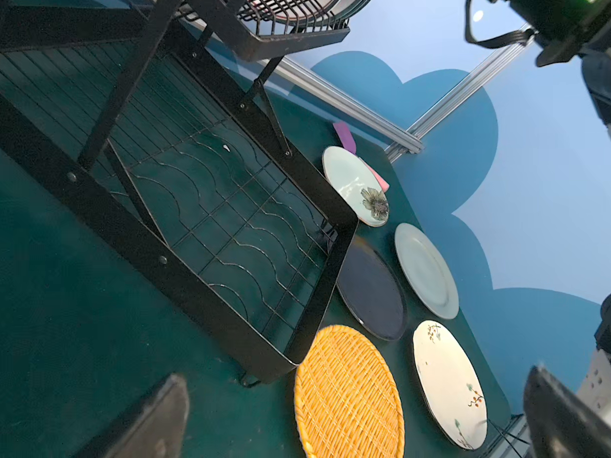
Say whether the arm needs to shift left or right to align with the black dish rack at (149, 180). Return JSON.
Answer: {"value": "left"}
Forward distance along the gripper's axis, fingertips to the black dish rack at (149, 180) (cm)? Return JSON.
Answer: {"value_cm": 28.4}
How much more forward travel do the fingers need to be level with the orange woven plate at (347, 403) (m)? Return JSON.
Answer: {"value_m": 0.198}
